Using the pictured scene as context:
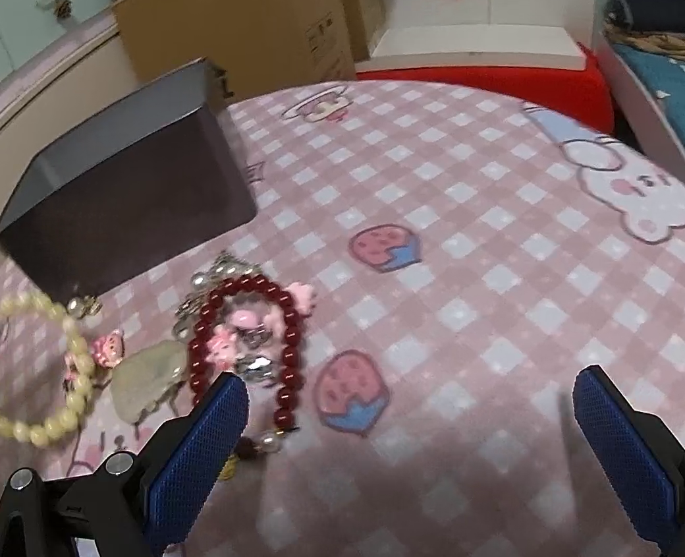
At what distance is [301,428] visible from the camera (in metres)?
0.135

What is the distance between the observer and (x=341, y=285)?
169 millimetres

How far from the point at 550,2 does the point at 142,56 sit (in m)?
1.272

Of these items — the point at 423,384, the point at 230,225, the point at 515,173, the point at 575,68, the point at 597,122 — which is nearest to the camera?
the point at 423,384

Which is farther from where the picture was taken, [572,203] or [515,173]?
[515,173]

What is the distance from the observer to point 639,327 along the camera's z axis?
0.398ft

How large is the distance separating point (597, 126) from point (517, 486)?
1.262m

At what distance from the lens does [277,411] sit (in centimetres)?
13.5

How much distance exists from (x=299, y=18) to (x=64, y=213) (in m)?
0.722

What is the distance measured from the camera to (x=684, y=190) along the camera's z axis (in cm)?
15.3

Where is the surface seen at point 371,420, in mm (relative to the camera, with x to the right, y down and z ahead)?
(9, 47, 131)

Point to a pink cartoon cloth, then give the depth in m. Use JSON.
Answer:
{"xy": [479, 289], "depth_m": 0.152}

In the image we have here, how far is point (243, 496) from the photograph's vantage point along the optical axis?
0.406ft

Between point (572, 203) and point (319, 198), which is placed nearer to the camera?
point (572, 203)

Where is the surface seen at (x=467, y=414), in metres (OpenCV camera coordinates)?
(0.039, 0.045, 0.123)

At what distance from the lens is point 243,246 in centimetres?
20.0

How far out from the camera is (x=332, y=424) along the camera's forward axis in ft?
0.437

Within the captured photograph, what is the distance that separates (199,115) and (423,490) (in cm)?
16.9
